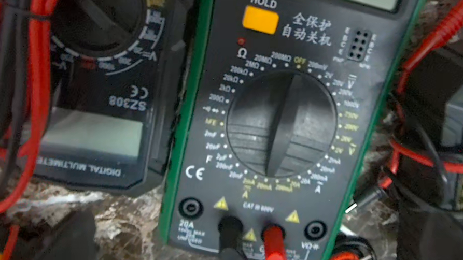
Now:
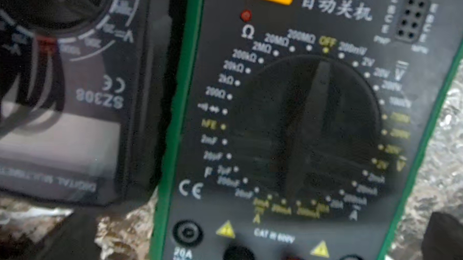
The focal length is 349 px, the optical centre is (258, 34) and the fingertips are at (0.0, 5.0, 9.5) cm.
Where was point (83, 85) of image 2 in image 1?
[115, 93]
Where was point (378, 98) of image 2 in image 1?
[336, 101]
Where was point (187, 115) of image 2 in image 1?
[194, 115]
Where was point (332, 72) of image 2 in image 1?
[303, 83]
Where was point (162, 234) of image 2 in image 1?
[169, 209]
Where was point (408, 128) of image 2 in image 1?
[357, 123]
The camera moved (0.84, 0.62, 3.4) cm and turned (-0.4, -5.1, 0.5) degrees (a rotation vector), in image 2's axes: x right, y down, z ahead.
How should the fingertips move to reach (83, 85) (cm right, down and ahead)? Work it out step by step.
In image 1: (115, 93)
Lens distortion: small
With the camera's turn undone = (115, 93) rotated by (0.4, 5.1, -0.5) degrees = (151, 90)
Shift in x = 151 - 83 = 68 px
Pixels from centre = 151 - 258 = -107 px
Depth = (focal length · move right - pixels from centre · move ahead) / shift = (349 · 0.84 - (-107) · 3.4) / 68 = (293.16 - (-363.8)) / 68 = 656.96 / 68 = 9.7 cm
Right of the camera = (x - centre x) · depth / focal length = (83 - 258) · 9.7 / 349 = -4.9 cm
Down from the camera = (y - centre y) · depth / focal length = (85 - 34) · 9.7 / 349 = 1.4 cm
From the fingertips = (right, down, depth) - fingertips = (-4.9, 1.4, 9.7) - (0.0, 5.0, 9.5) = (-4.9, -3.6, 0.2) cm
Between the fingers? no
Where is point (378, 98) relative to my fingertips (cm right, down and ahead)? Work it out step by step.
In image 1: (336, 101)
Lens distortion: small
With the camera's turn undone = (336, 101) rotated by (0.4, 5.1, -0.5) degrees = (370, 99)
Shift in x = 370 - 378 = -8 px, too small to triangulate
Depth ≈ 9.9 cm
Right of the camera = (x - centre x) · depth / focal length = (378 - 258) · 9.9 / 349 = 3.4 cm
Down from the camera = (y - centre y) · depth / focal length = (98 - 34) · 9.9 / 349 = 1.8 cm
From the fingertips = (right, down, depth) - fingertips = (3.4, 1.8, 9.9) - (0.0, 5.0, 9.5) = (3.4, -3.2, 0.4) cm
Between the fingers? no
